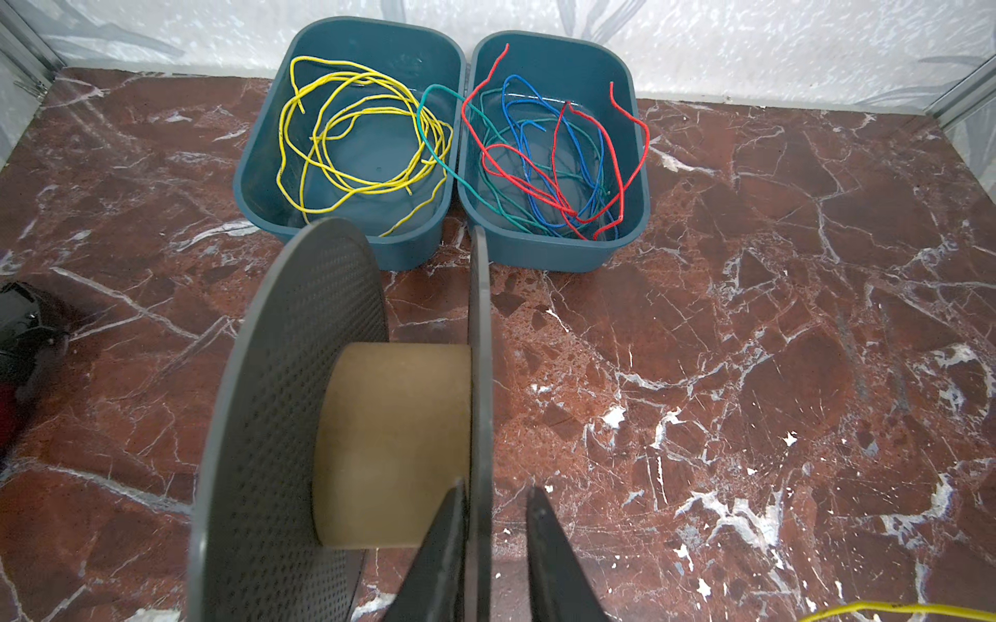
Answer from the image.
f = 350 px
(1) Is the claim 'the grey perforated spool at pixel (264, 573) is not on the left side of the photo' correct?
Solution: no
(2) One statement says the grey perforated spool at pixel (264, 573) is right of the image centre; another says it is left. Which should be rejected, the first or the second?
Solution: the first
